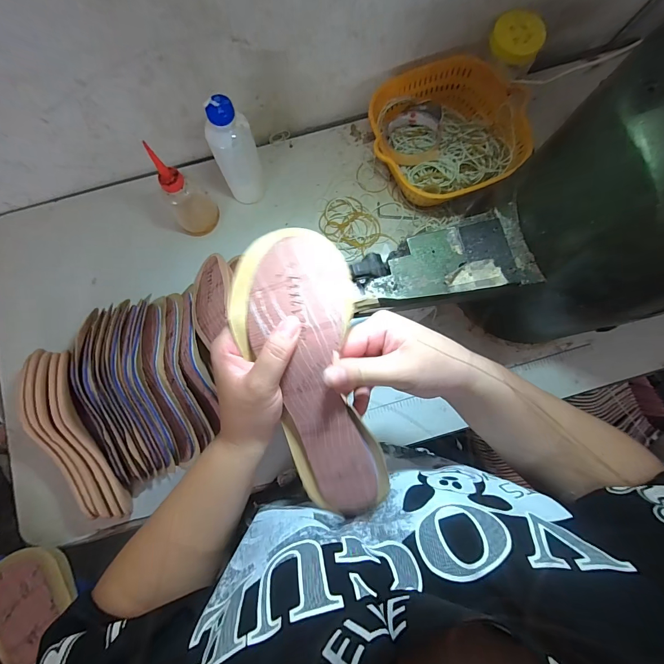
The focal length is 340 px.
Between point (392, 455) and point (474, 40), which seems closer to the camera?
point (392, 455)

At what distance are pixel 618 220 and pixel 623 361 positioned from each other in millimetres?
357

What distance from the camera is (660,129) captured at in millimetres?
220

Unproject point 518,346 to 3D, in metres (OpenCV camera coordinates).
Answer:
(0.281, 0.021, 0.526)

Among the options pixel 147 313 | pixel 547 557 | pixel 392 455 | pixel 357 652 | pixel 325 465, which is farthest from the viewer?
pixel 147 313

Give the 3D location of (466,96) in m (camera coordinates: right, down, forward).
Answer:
(0.208, -0.367, 0.532)

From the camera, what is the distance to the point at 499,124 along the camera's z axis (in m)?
0.51

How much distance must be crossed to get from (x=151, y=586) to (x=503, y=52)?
722 millimetres

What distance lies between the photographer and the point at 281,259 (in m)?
0.29

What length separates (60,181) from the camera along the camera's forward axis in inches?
20.04

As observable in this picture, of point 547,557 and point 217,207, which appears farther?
point 217,207

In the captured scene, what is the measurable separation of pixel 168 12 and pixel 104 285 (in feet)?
1.21

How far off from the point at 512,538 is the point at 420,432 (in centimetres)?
28.1

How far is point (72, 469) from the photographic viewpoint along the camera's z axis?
0.44 meters

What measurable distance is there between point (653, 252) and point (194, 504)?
0.41 meters

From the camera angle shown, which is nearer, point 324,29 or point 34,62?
point 34,62

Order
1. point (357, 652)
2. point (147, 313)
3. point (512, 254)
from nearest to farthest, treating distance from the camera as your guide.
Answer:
point (357, 652), point (512, 254), point (147, 313)

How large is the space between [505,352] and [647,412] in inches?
39.15

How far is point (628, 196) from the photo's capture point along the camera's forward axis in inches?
9.62

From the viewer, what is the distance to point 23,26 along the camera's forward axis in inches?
12.48

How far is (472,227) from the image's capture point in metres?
0.35

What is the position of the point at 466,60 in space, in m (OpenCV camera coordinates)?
(0.197, -0.398, 0.499)

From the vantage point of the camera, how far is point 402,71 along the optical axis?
492 millimetres
